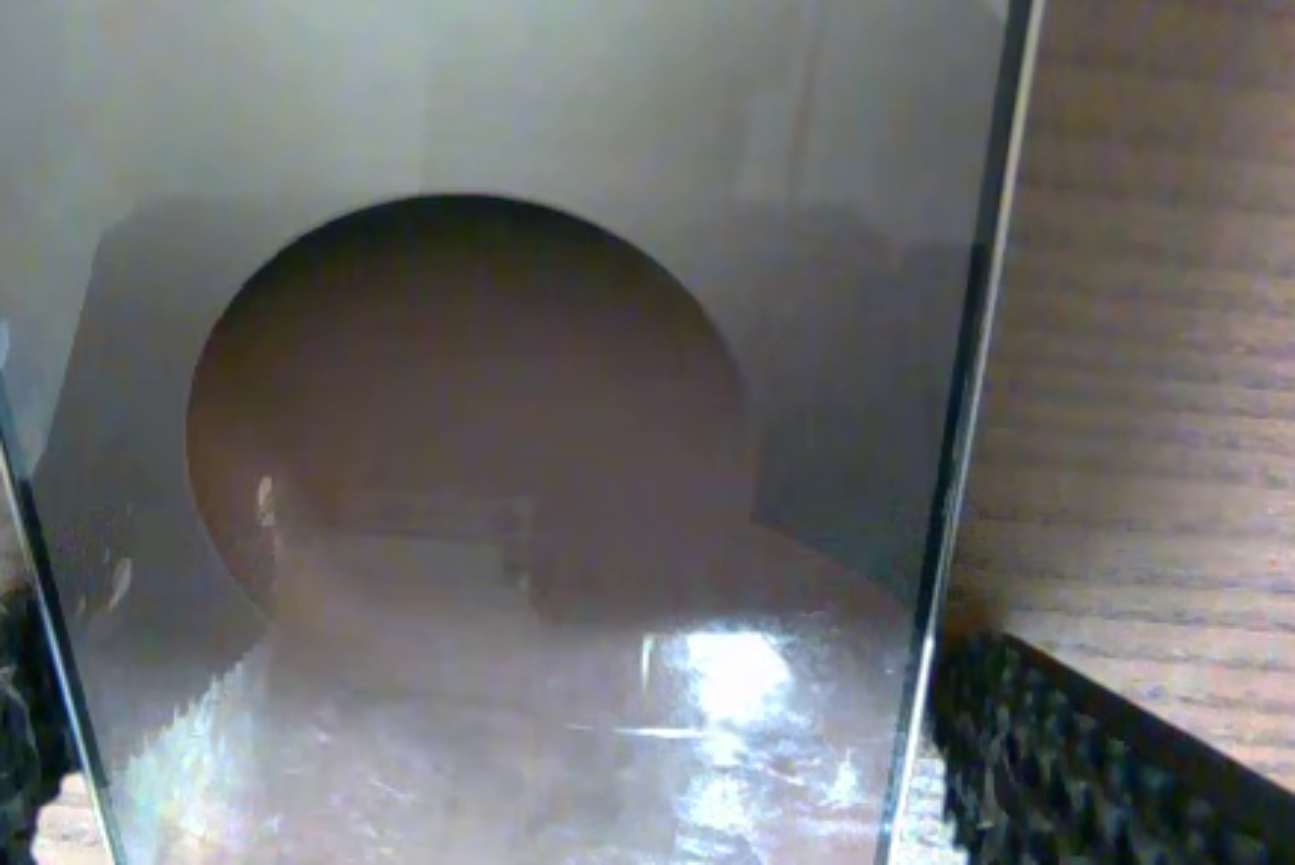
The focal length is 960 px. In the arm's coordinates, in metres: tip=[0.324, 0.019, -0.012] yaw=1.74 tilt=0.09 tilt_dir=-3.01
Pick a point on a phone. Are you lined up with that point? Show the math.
Phone: pixel (464, 122)
Where the gripper would land: (510, 685)
Error right in the image ≈ -0.004 m
Error up in the image ≈ 0.055 m
Image right, in the arm's axes = (cos(yaw), sin(yaw)) = (cos(1.74), sin(1.74)) = (-0.168, 0.986)
Image up, in the arm's axes = (-sin(yaw), cos(yaw)) = (-0.986, -0.168)
Move = error right * image right + error up * image up = -0.004 * (-0.168, 0.986) + 0.055 * (-0.986, -0.168) = (-0.054, -0.013) m
New position = tip + move = (0.324, 0.019) + (-0.054, -0.013) = (0.270, 0.006) m
Distance to move = sqrt((-0.054)^2 + (-0.013)^2) = 0.056 m
Lined up (within 0.02 m)? 0.056 >= 0.02, so no
